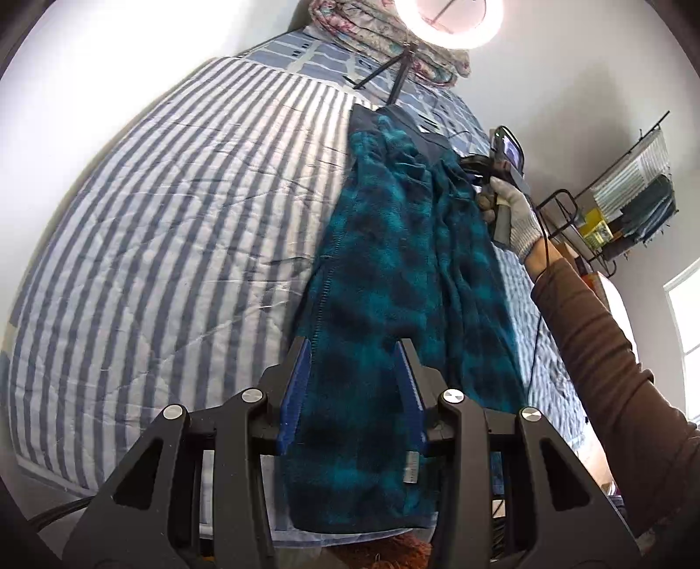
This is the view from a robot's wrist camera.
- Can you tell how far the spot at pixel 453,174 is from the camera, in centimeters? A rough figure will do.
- Around 39 centimeters.
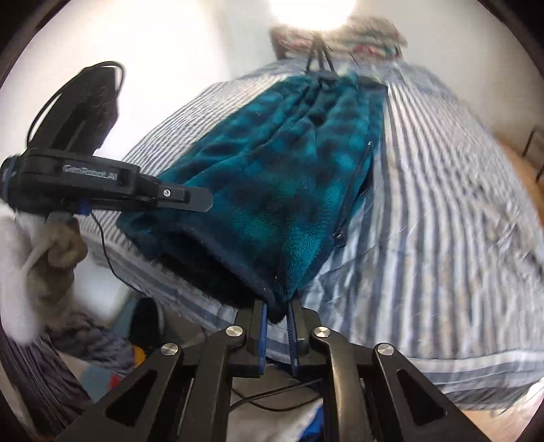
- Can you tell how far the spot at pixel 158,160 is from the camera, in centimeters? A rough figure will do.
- Around 35 centimeters.
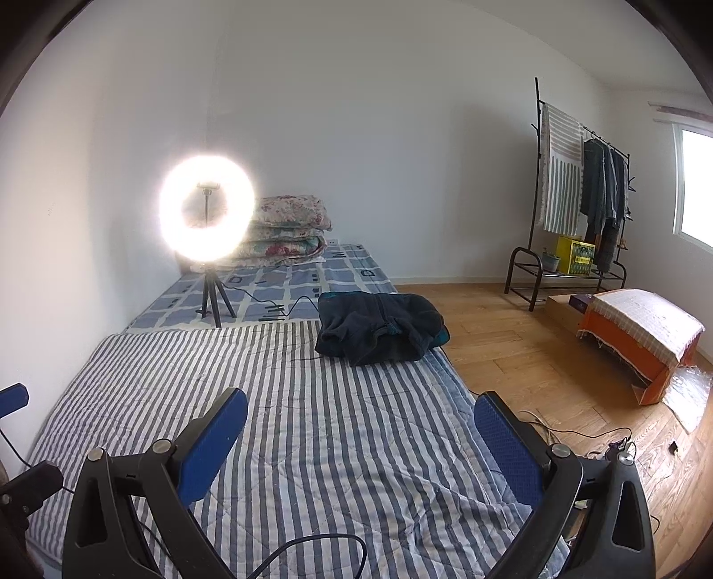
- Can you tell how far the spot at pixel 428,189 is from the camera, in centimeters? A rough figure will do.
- Around 165 centimeters.
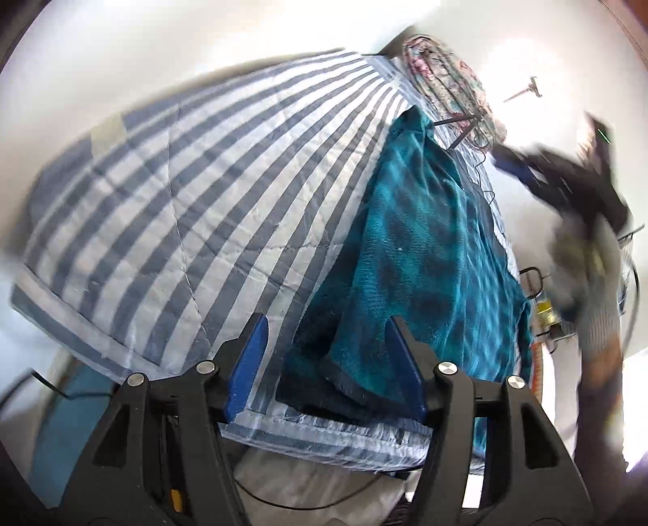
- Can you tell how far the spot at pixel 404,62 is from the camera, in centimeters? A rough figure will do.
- Around 92 centimeters.
